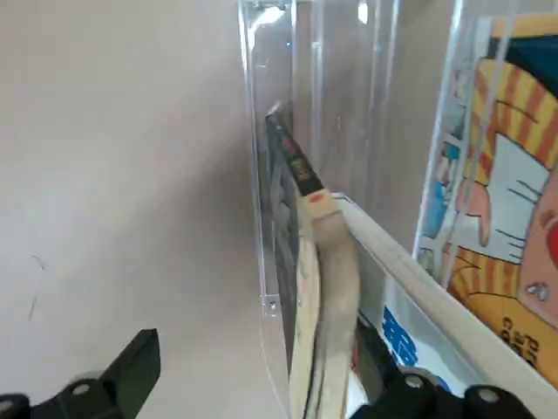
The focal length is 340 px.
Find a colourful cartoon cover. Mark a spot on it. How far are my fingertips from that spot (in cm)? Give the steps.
Where the fingertips would meet: pixel (261, 329), depth: about 15.6 cm
Colourful cartoon cover: pixel (499, 231), depth: about 12.6 cm
Forward = object depth - fingertip depth = 12.6 - 15.6 = -3.0 cm
Right of the fingertips: about 9.1 cm
Down from the fingertips: about -4.7 cm
Straight-line distance = sqrt(forward^2 + right^2 + down^2) = sqrt((-3.0)^2 + 9.1^2 + (-4.7)^2) = 10.7 cm
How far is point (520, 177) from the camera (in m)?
0.115
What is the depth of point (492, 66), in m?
0.119
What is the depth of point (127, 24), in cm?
28.1
